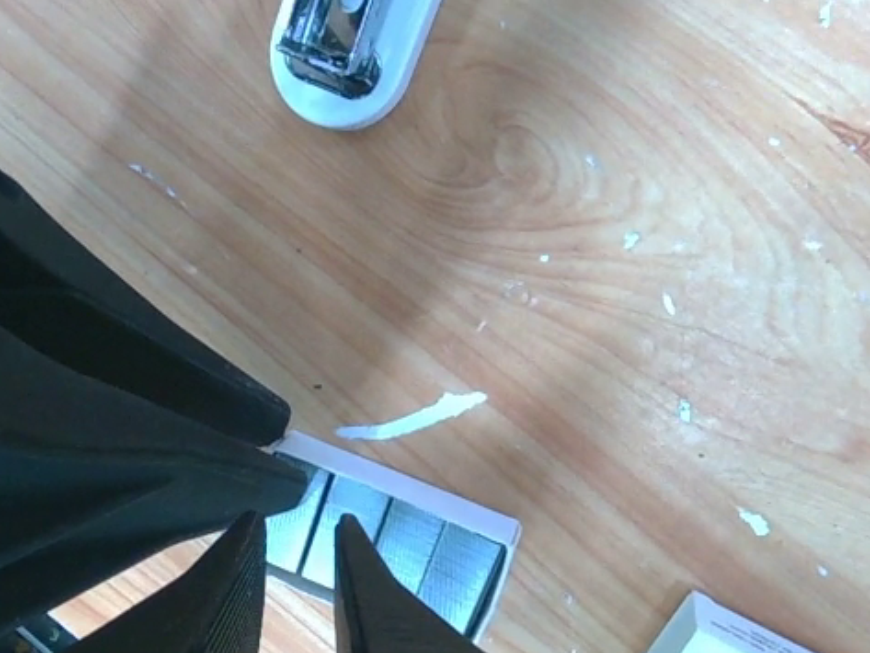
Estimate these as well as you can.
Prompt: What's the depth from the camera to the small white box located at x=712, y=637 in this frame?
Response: 148 millimeters.

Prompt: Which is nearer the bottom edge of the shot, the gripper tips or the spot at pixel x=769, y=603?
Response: The spot at pixel x=769, y=603.

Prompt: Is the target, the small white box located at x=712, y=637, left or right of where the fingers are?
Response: Right.

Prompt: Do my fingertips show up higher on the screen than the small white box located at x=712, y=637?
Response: Yes.

